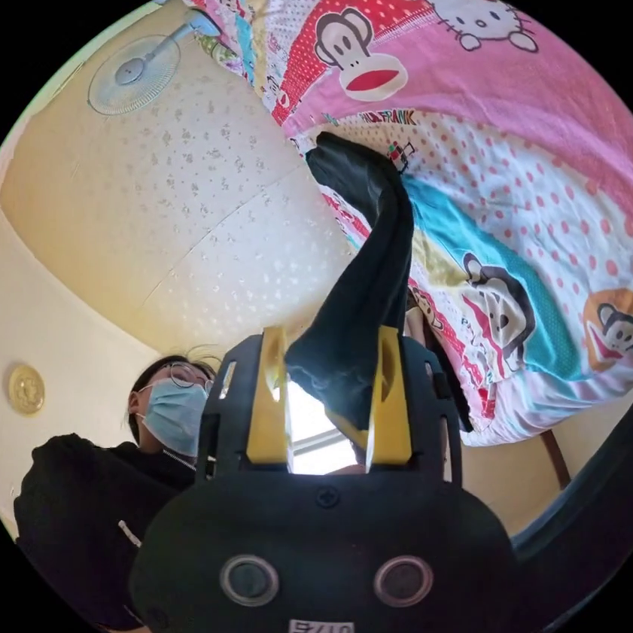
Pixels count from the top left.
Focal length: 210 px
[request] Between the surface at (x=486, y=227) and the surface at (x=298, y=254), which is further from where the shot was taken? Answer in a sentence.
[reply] Ranking the surface at (x=298, y=254) and the surface at (x=486, y=227) by depth, the farther comes out as the surface at (x=298, y=254).
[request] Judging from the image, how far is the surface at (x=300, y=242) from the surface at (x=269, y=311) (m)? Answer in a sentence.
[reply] From the surface at (x=300, y=242) to the surface at (x=269, y=311) it is 0.80 meters.
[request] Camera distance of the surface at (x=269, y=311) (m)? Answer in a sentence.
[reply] The range from the camera to the surface at (x=269, y=311) is 2.14 meters.
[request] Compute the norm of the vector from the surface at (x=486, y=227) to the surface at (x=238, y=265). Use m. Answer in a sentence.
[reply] The Euclidean distance from the surface at (x=486, y=227) to the surface at (x=238, y=265) measures 1.78 meters.
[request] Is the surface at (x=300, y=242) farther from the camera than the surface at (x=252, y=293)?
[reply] No
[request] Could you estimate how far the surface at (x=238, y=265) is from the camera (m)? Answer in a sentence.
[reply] In this image, the depth of the surface at (x=238, y=265) is roughly 1.70 meters.
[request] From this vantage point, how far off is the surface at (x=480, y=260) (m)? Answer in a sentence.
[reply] The depth of the surface at (x=480, y=260) is 0.21 meters.
